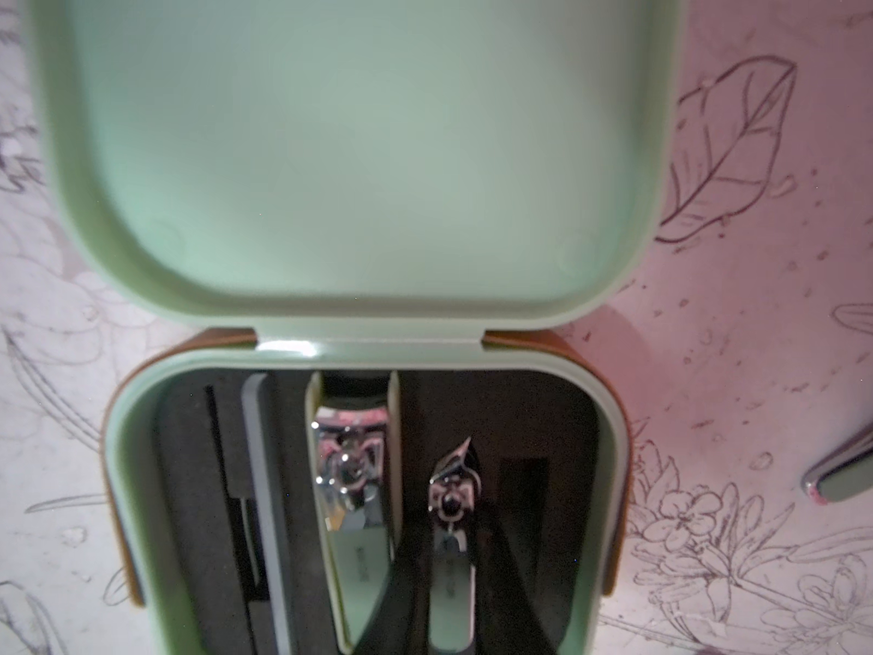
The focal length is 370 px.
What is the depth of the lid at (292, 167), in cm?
7.0
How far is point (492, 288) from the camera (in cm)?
8.0
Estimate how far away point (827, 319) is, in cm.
9.4
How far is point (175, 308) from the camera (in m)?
0.067
